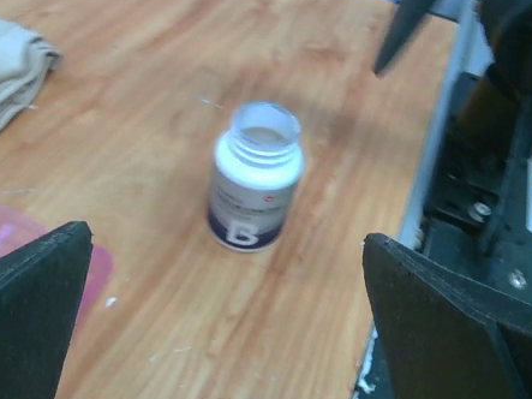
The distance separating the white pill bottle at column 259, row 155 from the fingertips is 98 mm.
